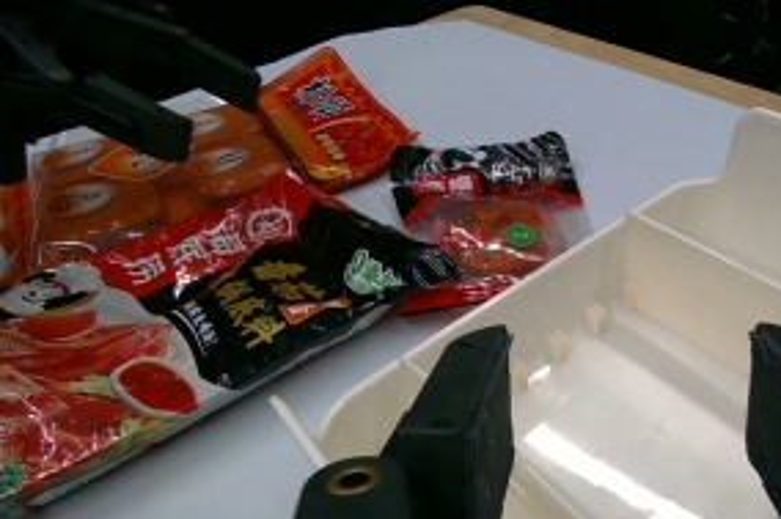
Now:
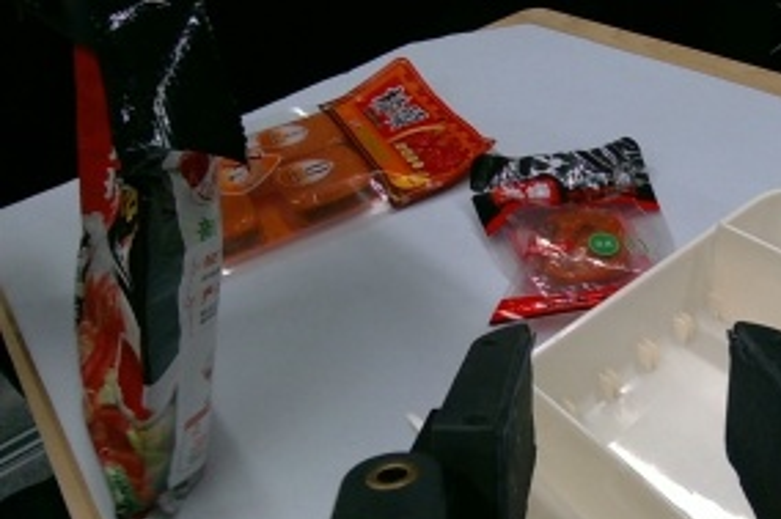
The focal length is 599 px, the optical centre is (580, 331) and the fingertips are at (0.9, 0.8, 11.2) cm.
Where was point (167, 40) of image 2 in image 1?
out of view
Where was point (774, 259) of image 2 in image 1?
[684, 249]
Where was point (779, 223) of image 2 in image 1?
[690, 214]
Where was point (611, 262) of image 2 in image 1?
[527, 253]
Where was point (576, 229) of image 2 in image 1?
[494, 220]
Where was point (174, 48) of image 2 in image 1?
out of view
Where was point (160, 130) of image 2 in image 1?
out of view
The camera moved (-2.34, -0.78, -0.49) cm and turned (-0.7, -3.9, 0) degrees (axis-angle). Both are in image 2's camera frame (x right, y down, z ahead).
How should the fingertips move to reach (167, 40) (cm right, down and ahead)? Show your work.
Same point in image 1: out of view, so can't triangulate
Depth by eye ≈ 16.1 cm
Right of the camera = (x - centre x) * depth / focal length = (167 - 580) * 16.1 / 599 = -11.1 cm
Down from the camera = (y - centre y) * depth / focal length = (40 - 331) * 16.1 / 599 = -7.8 cm
Offset = (right, down, depth) - fingertips = (-11.1, -7.8, 16.1) - (0.9, 0.8, 11.2) = (-12.0, -8.6, 4.9) cm
Between the fingers? no
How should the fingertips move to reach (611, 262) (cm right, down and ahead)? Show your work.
Same point in image 1: (527, 253)
Lens distortion: small
Corrected for the turn = (527, 253) rotated by (0.7, 3.9, 0) degrees = (568, 246)
Parallax in x = 568 - 611 = -43 px
Pixels from centre = 568 - 580 = -12 px
Depth = (focal length * move right - pixels from centre * move ahead) / parallax = (599 * (-2.34) - (-12) * (-0.49)) / (-43) = (-1401.66 - 5.88) / (-43) = -1407.54 / (-43) = 32.7 cm
Right of the camera = (x - centre x) * depth / focal length = (611 - 580) * 32.7 / 599 = 1.7 cm
Down from the camera = (y - centre y) * depth / focal length = (262 - 331) * 32.7 / 599 = -3.8 cm
Offset = (right, down, depth) - fingertips = (1.7, -3.8, 32.7) - (0.9, 0.8, 11.2) = (0.8, -4.6, 21.5) cm
Between the fingers? no
